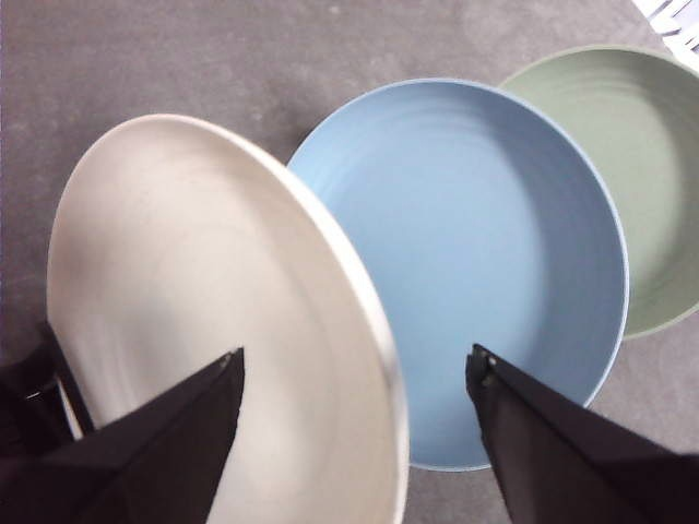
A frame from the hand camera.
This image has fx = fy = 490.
What's the spacing between the jaw tips and the blue plate located at (481,241) (inches)? 5.8 inches
Within 1 inch, is the end effector aimed at the yellow plate located at (187,284)? No
Compute the distance along the gripper's forward axis from the finger tips to the yellow plate located at (187,284). Give it in inches. 3.2 inches
